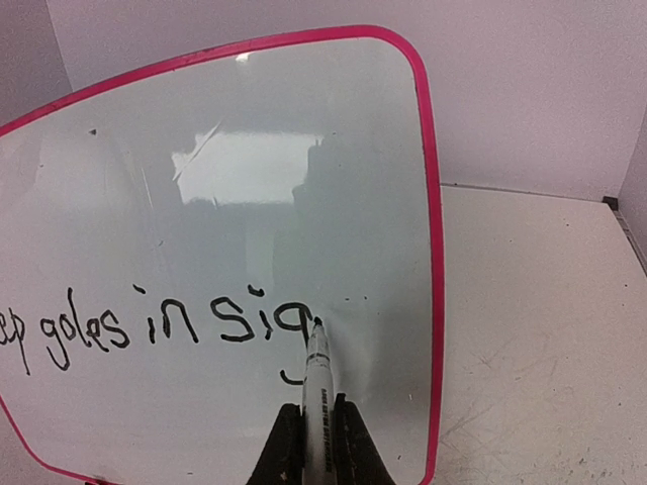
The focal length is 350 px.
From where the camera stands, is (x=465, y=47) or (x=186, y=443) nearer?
(x=186, y=443)

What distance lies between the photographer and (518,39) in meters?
0.362

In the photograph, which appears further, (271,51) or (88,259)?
(88,259)

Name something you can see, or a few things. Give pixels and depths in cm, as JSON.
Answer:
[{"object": "marker", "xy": [320, 369], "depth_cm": 11.1}]

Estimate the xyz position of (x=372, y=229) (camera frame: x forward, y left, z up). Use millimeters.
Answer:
(153, -25, 6)

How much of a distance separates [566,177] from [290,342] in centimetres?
53.8

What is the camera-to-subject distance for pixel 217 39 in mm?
495

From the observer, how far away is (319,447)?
0.074 m

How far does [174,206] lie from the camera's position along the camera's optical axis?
0.154 metres

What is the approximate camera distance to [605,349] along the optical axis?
0.259 metres

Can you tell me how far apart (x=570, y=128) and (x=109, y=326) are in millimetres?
600

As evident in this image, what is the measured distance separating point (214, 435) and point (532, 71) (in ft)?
1.800

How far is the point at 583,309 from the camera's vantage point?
0.300 metres

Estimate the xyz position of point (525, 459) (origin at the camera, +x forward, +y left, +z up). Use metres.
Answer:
(0.207, -0.167, -0.172)

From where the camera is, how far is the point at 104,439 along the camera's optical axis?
19.2cm

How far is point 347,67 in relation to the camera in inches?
5.36

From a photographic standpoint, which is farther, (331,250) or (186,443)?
(186,443)
